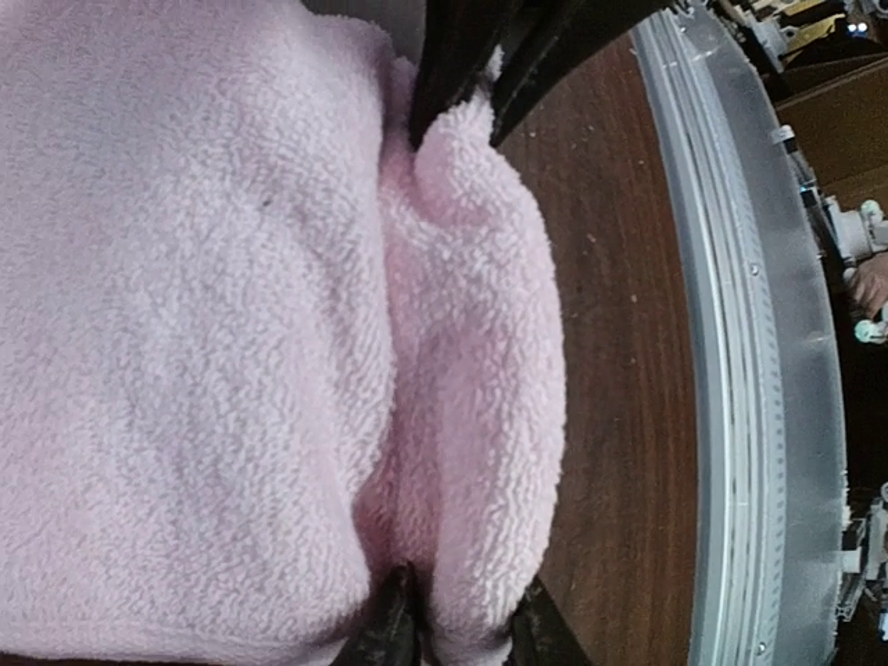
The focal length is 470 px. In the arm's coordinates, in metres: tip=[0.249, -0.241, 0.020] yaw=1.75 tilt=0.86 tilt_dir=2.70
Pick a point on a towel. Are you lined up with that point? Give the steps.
Towel: at (282, 364)
Going straight down, the gripper lands at: (414, 570)
Error right in the image ≈ -0.040 m
Error up in the image ≈ 0.046 m
Image right, in the arm's axes = (cos(yaw), sin(yaw)) = (cos(1.75), sin(1.75)) = (-0.178, 0.984)
Image up, in the arm's axes = (-sin(yaw), cos(yaw)) = (-0.984, -0.178)
Move = error right × image right + error up × image up = -0.040 × (-0.178, 0.984) + 0.046 × (-0.984, -0.178) = (-0.038, -0.048) m
Target = tip + move = (0.249, -0.241) + (-0.038, -0.048) = (0.211, -0.289) m
Distance to move = √((-0.038)² + (-0.048)²) = 0.061 m
Lined up (within 0.02 m)? 0.061 ≥ 0.02, so no
